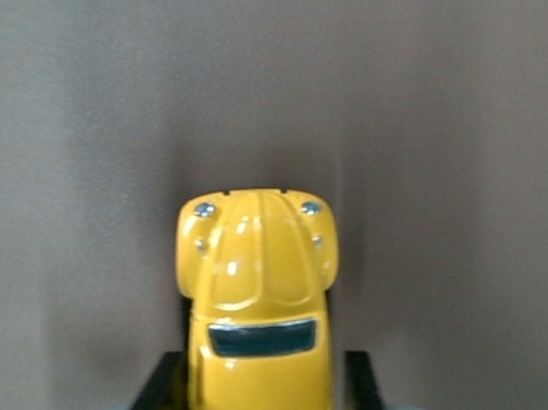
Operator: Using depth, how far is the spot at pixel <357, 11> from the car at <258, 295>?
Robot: 9.2 cm
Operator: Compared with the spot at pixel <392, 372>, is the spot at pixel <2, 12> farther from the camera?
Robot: Nope
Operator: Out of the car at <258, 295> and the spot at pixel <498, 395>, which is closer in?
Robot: The car at <258, 295>
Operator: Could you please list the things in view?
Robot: A yellow toy car, a grey surface and the dark tips of a gripper are in view.
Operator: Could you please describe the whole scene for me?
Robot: A glossy yellow toy car with rounded fenders, silver headlights and a dark windshield is seen from above, with its rear cut off by the bottom edge of the photo. Dark gripper fingers are partly visible on either side of it. The rest of the scene is a plain grey surface with soft shadows.
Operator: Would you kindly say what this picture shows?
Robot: The picture shows a shiny yellow toy car seen from above on a plain grey surface, between two dark gripper fingers.
